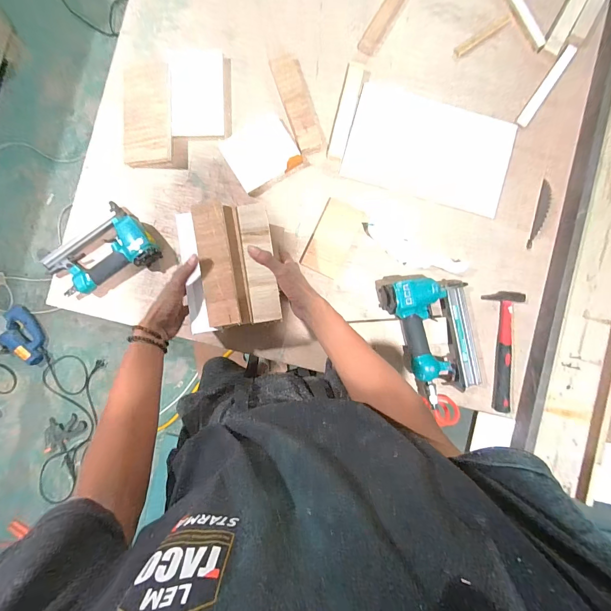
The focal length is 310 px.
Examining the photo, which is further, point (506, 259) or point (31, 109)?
point (31, 109)

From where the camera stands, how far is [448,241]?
661mm

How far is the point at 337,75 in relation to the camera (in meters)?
0.66

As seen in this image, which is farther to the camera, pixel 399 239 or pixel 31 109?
pixel 31 109

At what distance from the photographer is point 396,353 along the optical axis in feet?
2.14

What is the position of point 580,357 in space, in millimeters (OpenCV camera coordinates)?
(553, 104, 623)

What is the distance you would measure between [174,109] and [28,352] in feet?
5.21

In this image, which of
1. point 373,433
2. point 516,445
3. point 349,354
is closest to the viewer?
point 373,433

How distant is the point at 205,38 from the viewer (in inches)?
25.96

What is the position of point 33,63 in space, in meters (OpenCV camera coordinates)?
(-1.412, -1.259, 1.609)

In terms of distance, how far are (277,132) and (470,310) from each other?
0.55 m

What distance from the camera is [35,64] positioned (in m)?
1.60

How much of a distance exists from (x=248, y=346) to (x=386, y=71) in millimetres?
660

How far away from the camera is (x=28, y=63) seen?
158.5 centimetres

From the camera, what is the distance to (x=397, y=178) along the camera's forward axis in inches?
25.66

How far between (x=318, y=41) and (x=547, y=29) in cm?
51.6

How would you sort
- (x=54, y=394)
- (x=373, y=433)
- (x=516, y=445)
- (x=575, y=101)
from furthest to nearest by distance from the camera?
(x=54, y=394) > (x=575, y=101) > (x=516, y=445) > (x=373, y=433)

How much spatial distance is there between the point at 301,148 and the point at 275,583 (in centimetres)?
67.6

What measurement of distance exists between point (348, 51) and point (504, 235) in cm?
52.3

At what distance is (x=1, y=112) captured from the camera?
160.4 centimetres

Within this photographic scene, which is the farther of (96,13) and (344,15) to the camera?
(96,13)

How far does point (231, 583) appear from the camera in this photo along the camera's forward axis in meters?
0.19

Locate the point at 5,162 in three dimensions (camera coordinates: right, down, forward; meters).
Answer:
(-1.503, -0.715, 1.550)
